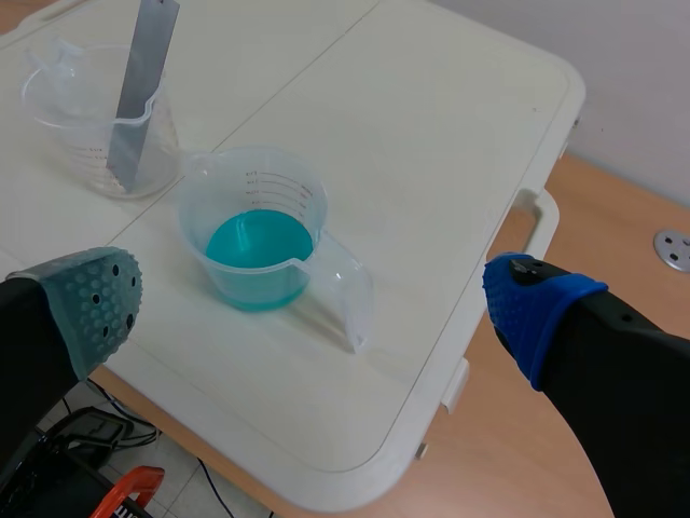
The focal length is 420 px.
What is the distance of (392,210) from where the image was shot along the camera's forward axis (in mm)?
384

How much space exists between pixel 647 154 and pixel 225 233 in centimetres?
64.5

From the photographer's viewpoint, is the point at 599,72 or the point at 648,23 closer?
the point at 648,23

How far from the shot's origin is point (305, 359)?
0.306 meters

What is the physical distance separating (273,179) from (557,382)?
247mm

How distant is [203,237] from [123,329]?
217 millimetres

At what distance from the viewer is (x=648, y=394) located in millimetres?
67

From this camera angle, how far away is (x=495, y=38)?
1.793ft

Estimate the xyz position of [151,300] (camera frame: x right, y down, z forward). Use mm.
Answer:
(-149, 33, 314)

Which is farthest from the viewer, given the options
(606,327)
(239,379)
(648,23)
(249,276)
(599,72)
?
(599,72)

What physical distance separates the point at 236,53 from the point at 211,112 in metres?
0.100

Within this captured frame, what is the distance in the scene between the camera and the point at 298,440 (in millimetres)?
277

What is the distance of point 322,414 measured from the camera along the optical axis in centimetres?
28.7

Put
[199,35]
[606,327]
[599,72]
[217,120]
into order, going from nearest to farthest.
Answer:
1. [606,327]
2. [217,120]
3. [199,35]
4. [599,72]

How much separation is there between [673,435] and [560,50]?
2.180ft

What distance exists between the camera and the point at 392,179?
1.324ft

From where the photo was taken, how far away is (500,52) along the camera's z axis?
1.741 feet

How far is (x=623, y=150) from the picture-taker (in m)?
0.645

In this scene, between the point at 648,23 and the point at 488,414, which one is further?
the point at 648,23

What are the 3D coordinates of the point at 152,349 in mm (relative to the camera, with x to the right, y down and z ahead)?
(-140, 65, 296)

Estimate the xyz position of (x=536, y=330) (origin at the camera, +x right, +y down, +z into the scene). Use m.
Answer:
(0.041, 0.016, 0.093)

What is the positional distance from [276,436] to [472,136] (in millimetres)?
347
